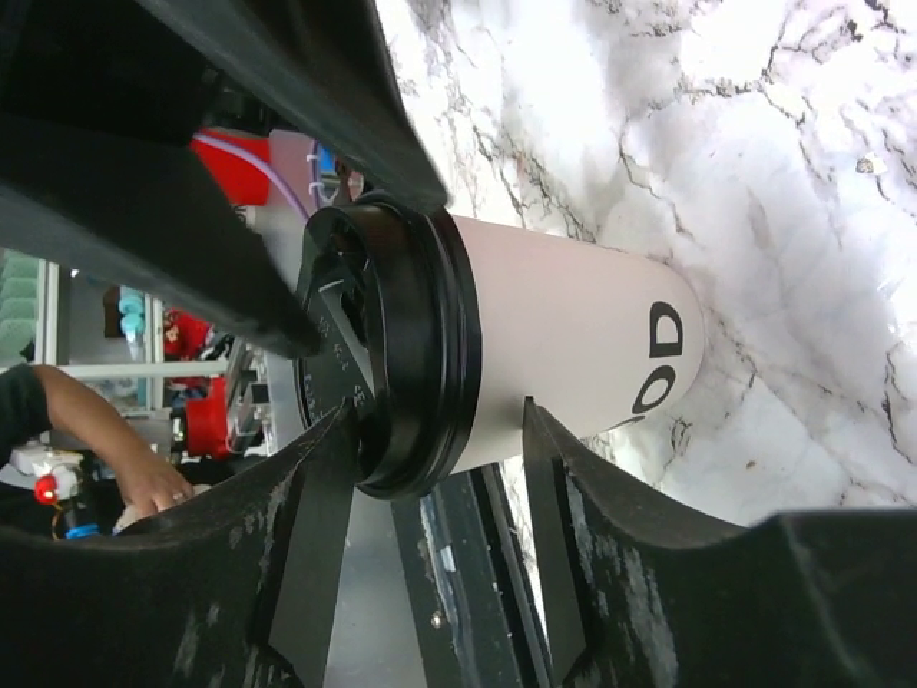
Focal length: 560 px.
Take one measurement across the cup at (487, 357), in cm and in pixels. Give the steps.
Physical span ≈ 6.8 cm
Opposite edges: (460, 470), (519, 230)
Span in pixels = √((519 − 460)² + (470 − 230)²) = 247 px
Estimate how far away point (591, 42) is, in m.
0.24
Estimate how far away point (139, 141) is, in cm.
15.0
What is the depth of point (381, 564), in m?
0.46
